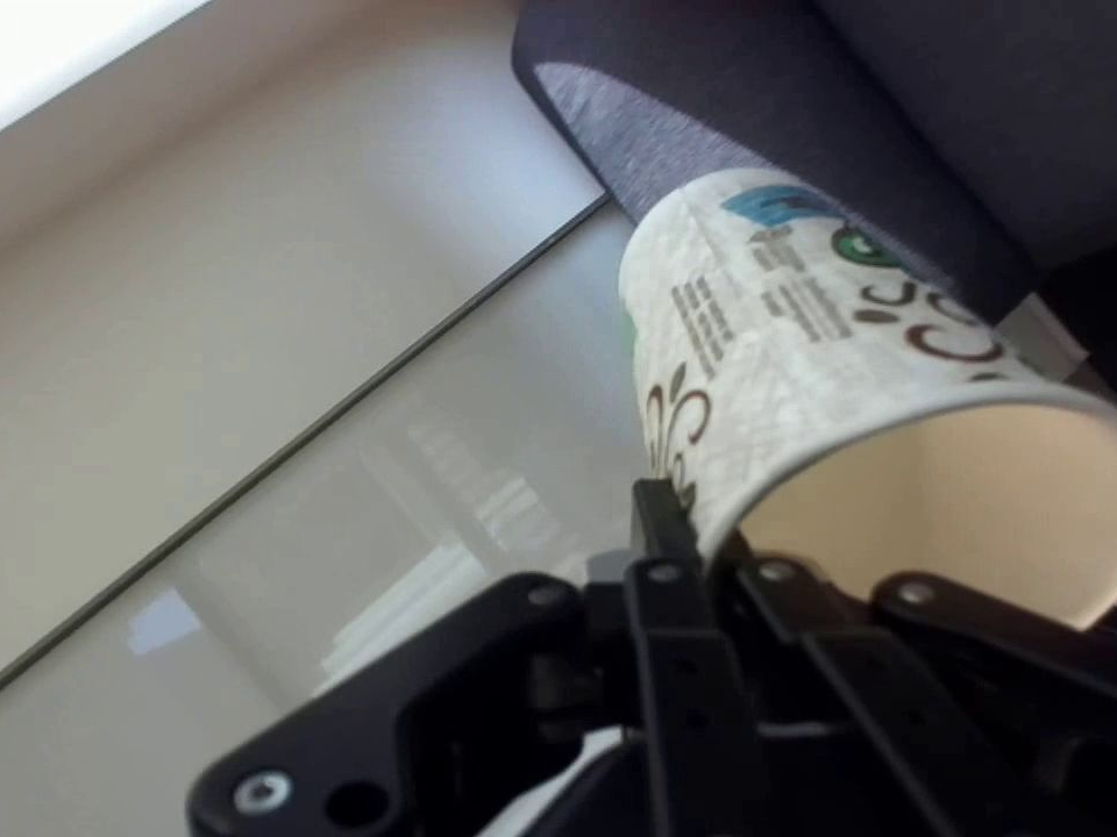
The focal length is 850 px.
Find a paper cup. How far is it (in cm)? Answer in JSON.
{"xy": [775, 362], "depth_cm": 14.6}
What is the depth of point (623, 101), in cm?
130.2
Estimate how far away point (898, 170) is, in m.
1.314
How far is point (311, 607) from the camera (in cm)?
132.1
